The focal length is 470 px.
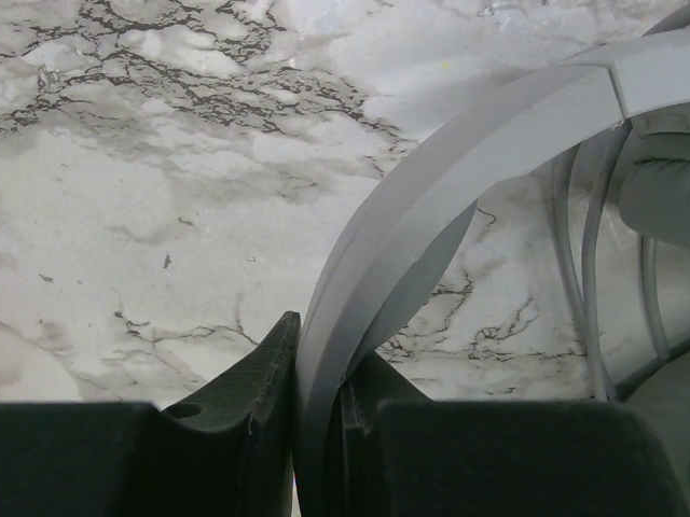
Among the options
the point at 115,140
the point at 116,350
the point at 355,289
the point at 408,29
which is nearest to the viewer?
the point at 355,289

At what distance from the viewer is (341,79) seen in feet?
0.517

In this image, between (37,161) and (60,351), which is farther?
(60,351)

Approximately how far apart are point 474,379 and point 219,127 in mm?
142

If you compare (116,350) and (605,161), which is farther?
(116,350)

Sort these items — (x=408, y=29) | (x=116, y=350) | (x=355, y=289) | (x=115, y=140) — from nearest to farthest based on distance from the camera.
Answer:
(x=355, y=289)
(x=408, y=29)
(x=115, y=140)
(x=116, y=350)

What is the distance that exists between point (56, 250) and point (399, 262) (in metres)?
0.168

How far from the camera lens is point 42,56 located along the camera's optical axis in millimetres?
164

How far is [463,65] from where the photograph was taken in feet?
0.501

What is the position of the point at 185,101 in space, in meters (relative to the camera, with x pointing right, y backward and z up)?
(-0.056, -0.165, 0.055)

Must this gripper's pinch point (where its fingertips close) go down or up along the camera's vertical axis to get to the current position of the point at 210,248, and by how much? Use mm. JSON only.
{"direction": "up", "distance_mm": 25}

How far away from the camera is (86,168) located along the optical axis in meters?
0.177

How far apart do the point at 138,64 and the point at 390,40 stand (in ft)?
0.287

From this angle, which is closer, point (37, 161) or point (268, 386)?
point (268, 386)

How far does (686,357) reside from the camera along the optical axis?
0.578 feet

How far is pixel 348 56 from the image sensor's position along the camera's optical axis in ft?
0.509

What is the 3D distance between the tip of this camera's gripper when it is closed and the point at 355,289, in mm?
67

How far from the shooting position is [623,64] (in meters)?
0.074

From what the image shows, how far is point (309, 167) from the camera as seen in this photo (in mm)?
169

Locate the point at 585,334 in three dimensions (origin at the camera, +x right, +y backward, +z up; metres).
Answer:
(0.095, -0.183, -0.030)

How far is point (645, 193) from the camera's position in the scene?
110mm

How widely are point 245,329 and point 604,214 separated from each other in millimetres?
145

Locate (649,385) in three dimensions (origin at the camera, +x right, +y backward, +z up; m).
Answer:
(0.118, -0.178, -0.049)

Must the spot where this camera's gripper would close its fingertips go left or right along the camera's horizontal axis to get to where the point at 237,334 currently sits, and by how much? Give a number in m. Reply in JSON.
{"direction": "left", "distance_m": 0.038}

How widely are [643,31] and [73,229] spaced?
0.703 feet

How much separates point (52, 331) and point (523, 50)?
219 millimetres

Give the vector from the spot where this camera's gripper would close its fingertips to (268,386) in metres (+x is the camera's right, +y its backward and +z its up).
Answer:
(-0.006, 0.061, -0.004)
